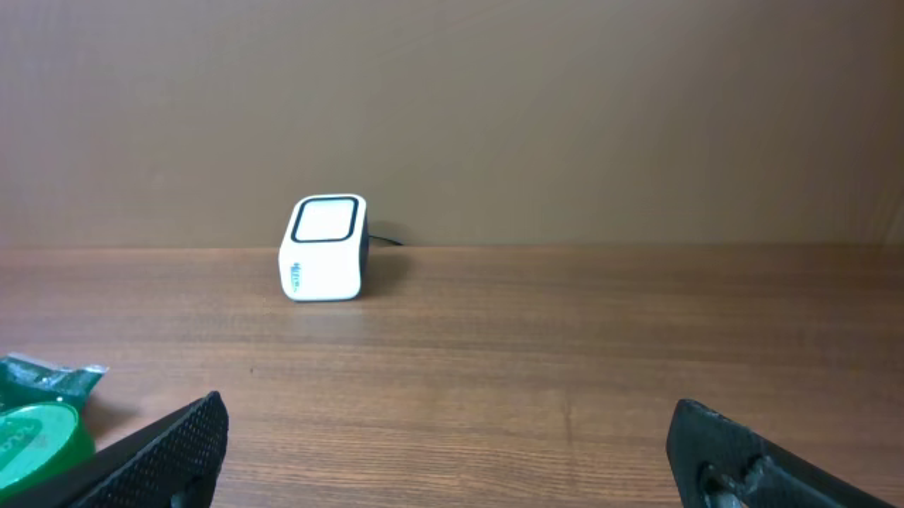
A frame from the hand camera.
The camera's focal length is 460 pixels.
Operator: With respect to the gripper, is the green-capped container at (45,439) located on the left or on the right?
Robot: left
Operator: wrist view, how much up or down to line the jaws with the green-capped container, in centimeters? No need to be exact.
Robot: down: 12
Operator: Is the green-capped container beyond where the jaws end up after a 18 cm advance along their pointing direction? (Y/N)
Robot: N
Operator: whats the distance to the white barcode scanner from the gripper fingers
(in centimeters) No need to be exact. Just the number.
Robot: 44
